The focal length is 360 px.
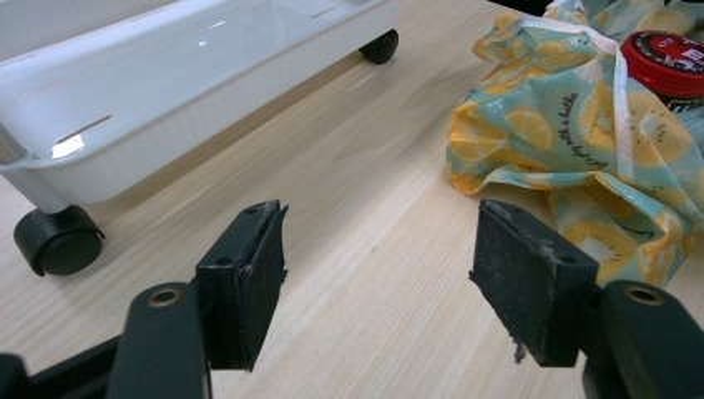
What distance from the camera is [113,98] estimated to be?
259 mm

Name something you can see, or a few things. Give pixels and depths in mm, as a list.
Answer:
- caster (55,241): 194 mm
- bag (563,142): 201 mm

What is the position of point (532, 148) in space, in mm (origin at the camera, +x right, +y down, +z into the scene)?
(110, -31, 219)

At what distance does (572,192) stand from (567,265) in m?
0.179

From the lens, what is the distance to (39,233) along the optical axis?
7.66 inches

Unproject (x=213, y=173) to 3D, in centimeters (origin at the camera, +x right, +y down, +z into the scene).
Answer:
(-10.2, -1.9, 26.5)

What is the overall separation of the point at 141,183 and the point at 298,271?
0.441 ft

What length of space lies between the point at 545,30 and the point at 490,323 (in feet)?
0.588

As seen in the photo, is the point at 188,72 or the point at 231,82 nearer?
the point at 231,82

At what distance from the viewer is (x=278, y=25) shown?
0.347m

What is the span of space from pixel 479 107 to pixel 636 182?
93 mm

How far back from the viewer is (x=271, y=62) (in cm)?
23.5

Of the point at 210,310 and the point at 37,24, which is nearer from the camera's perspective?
the point at 210,310

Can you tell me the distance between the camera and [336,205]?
0.252 m

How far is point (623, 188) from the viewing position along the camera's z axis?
7.22 inches

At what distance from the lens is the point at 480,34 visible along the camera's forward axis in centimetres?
41.9

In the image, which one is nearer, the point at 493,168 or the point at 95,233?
the point at 95,233

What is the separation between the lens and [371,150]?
0.288 m
